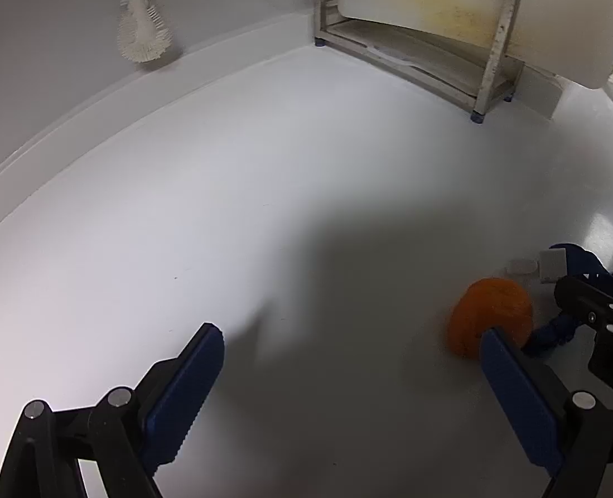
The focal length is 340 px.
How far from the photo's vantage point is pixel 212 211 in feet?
0.699

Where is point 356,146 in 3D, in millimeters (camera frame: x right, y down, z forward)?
(36, -75, 241)

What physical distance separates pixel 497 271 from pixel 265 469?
0.536 ft

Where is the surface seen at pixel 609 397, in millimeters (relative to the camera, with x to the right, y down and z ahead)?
(166, 89, 122)

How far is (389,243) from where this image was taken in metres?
0.192

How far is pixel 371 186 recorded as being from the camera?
0.218m

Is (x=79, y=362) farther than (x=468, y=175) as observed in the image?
No

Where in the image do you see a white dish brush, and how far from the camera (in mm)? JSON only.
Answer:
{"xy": [144, 33], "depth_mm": 221}

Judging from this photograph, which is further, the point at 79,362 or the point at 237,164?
the point at 237,164

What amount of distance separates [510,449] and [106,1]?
40.1 cm

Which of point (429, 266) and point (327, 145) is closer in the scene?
point (429, 266)

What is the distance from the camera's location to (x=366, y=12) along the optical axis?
278 mm

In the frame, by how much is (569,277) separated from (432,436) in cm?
10.8

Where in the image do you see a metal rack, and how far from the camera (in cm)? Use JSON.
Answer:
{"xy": [502, 28], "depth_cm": 18.2}

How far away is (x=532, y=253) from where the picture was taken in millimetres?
181

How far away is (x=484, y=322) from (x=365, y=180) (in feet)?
0.401

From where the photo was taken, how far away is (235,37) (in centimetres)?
29.0

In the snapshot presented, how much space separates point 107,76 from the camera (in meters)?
0.235

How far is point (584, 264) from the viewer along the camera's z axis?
142mm

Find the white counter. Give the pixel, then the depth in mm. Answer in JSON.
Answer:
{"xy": [297, 194], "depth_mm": 217}
